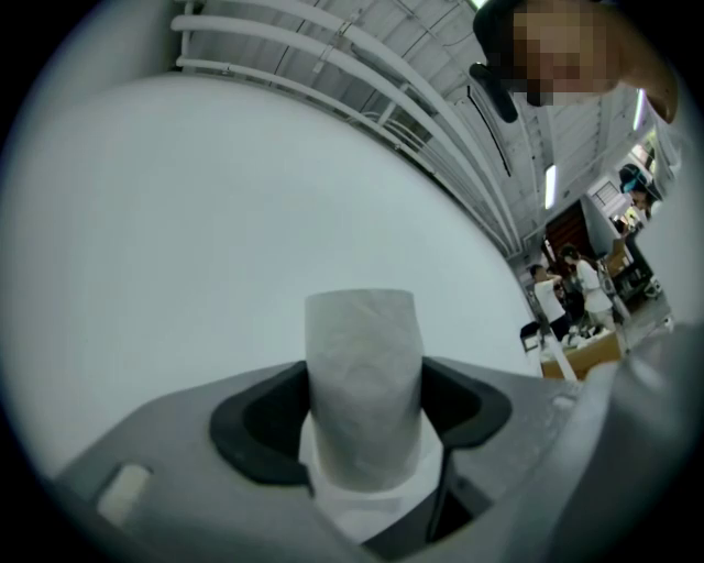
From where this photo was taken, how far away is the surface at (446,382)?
About 75 mm from the camera.
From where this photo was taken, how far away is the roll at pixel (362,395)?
About 82 mm from the camera.
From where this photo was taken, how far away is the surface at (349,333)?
About 87 mm from the camera.
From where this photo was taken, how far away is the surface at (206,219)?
About 143 mm from the camera.
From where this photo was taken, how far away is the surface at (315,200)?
About 272 mm from the camera.
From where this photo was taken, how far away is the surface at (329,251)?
About 237 mm from the camera.
